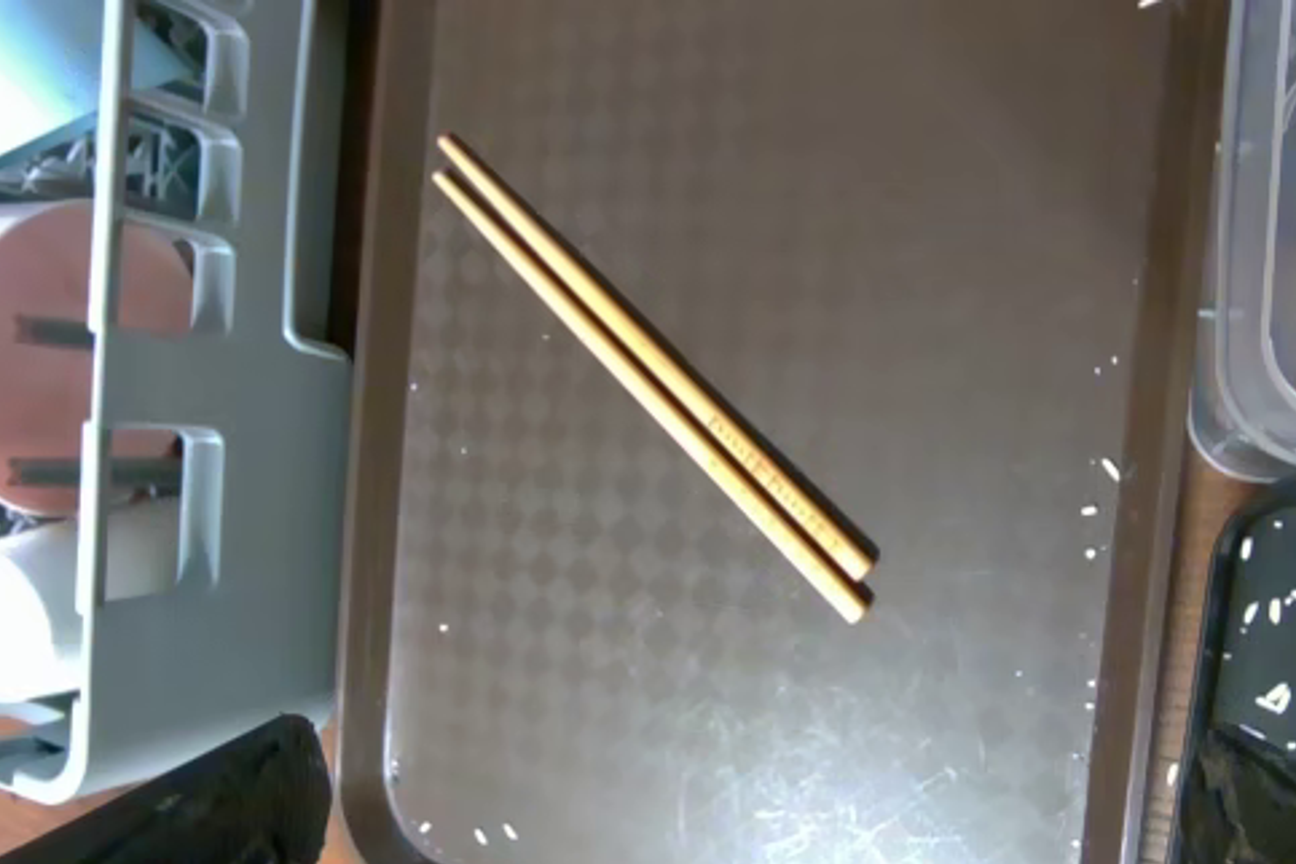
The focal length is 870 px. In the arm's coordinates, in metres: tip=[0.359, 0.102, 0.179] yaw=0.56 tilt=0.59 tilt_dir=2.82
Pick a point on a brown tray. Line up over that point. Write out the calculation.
Brown tray: pixel (873, 186)
Spot straight below the gripper: (986, 602)
Error right in the picture ≈ -0.034 m
Error up in the picture ≈ 0.131 m
Picture right, in the arm's axes = (cos(yaw), sin(yaw)) = (cos(0.56), sin(0.56)) = (0.847, 0.531)
Picture up, in the arm's axes = (-sin(yaw), cos(yaw)) = (-0.531, 0.847)
Move = error right × picture right + error up × picture up = -0.034 × (0.847, 0.531) + 0.131 × (-0.531, 0.847) = (-0.098, 0.093) m
Target = tip + move = (0.359, 0.102) + (-0.098, 0.093) = (0.261, 0.195) m
Distance to move = √((-0.098)² + 0.093²) = 0.135 m
Lined up before the move (within 0.02 m)? 0.135 ≥ 0.02, so no
